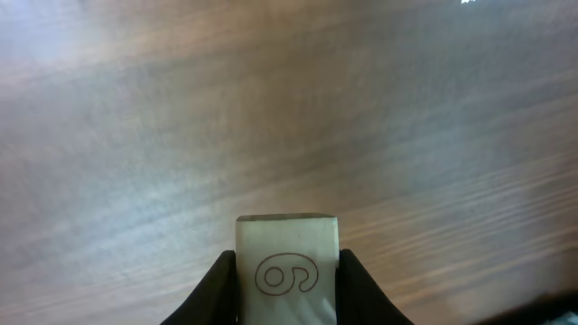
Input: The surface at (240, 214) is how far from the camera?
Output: Approximately 18.3 centimetres.
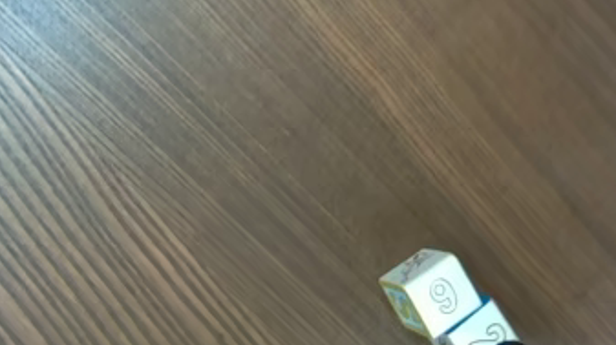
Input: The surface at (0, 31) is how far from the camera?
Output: Approximately 25.7 centimetres.
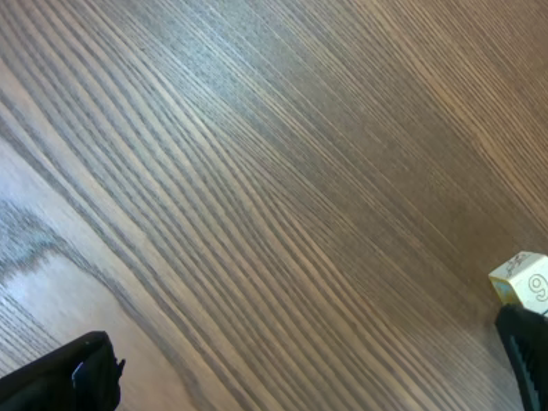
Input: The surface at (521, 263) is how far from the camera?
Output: Approximately 26.3 centimetres.
